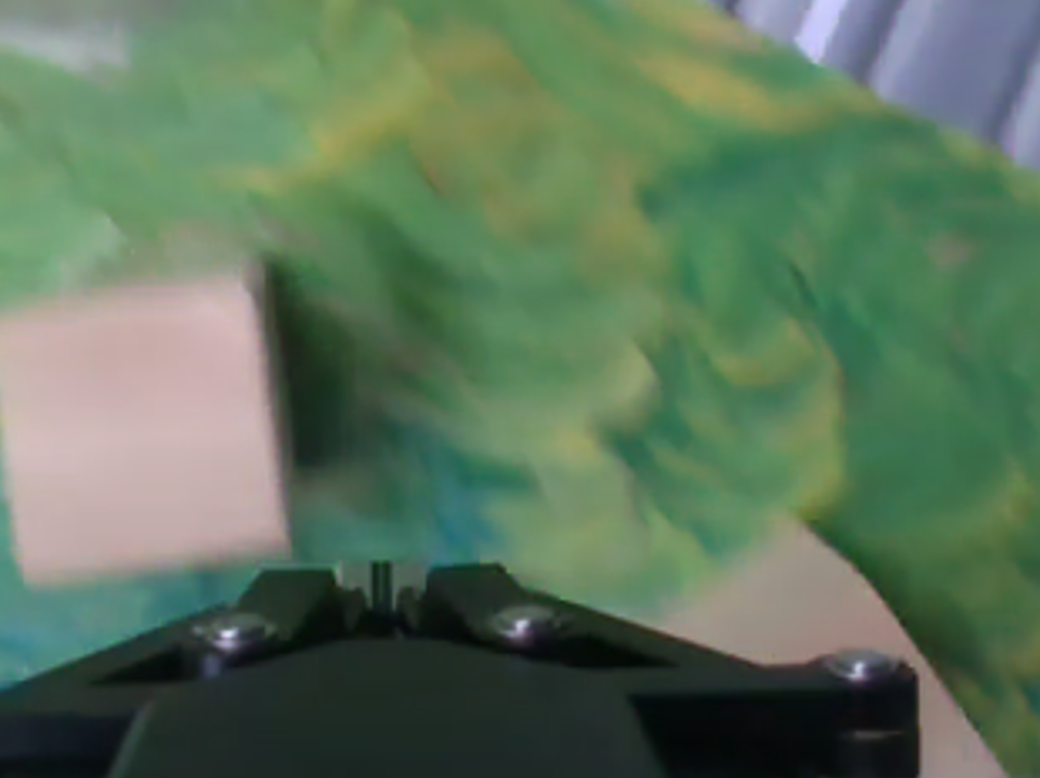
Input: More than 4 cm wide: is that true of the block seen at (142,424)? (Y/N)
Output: Y.
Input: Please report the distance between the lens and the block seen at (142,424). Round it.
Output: 34 cm.
